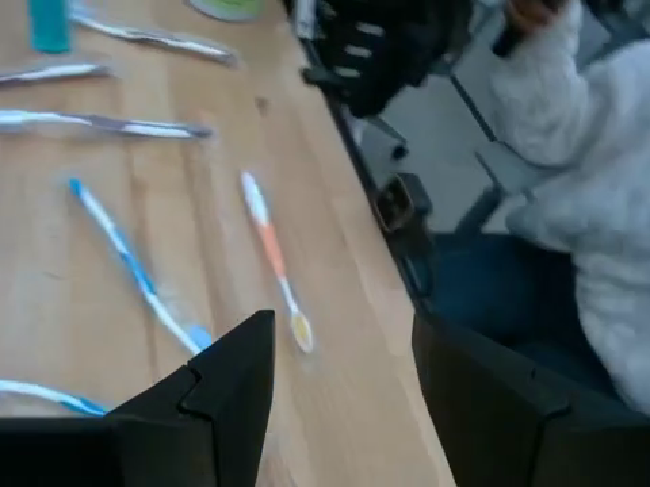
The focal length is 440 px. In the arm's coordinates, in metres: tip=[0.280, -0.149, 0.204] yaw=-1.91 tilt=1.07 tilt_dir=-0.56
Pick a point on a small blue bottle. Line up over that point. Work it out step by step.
Small blue bottle: at (49, 22)
Where the gripper would land: (193, 482)
Offset right in the image: about -0.192 m
Offset up in the image: about 0.346 m
Image right, in the arm's axes = (cos(yaw), sin(yaw)) = (cos(-1.91), sin(-1.91)) = (-0.333, -0.943)
Image up, in the arm's axes = (-sin(yaw), cos(yaw)) = (0.943, -0.333)
Move = offset right * image right + offset up * image up = -0.192 * (-0.333, -0.943) + 0.346 * (0.943, -0.333) = (0.390, 0.066) m
New position = tip + move = (0.280, -0.149) + (0.390, 0.066) = (0.670, -0.083) m
Length of the move = sqrt(0.390^2 + 0.066^2) = 0.396 m
Lined up already (within 0.02 m)? 0.396 >= 0.02, so no
